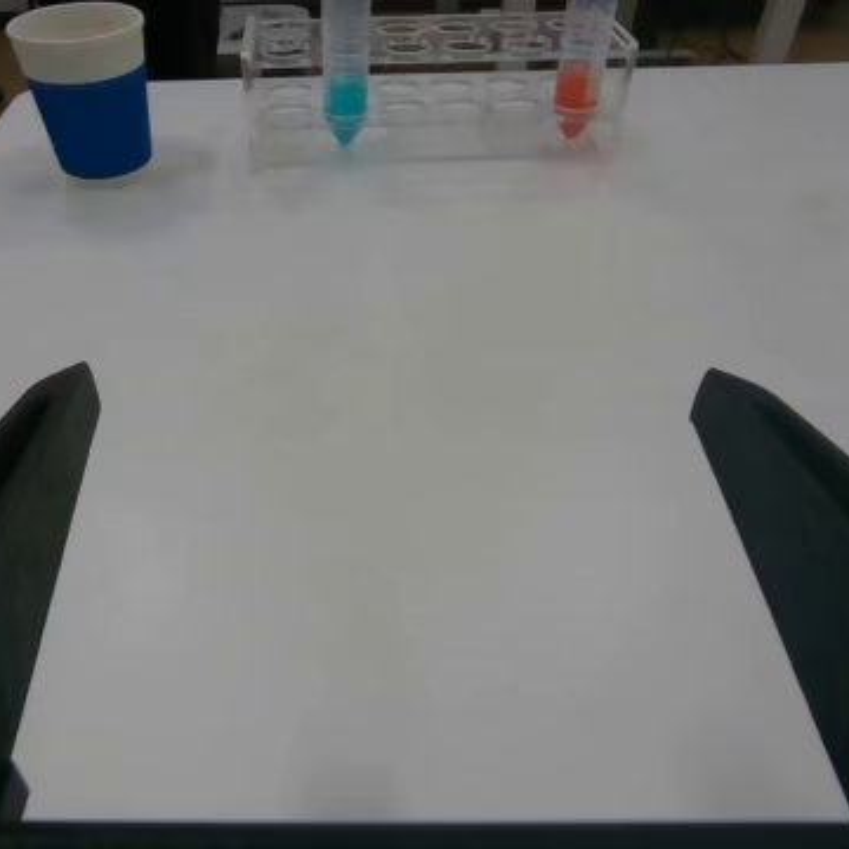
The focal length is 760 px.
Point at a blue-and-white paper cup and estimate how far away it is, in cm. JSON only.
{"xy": [104, 116], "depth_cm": 44.9}
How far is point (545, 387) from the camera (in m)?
0.340
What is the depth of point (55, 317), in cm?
38.3
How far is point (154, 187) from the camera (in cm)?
48.0
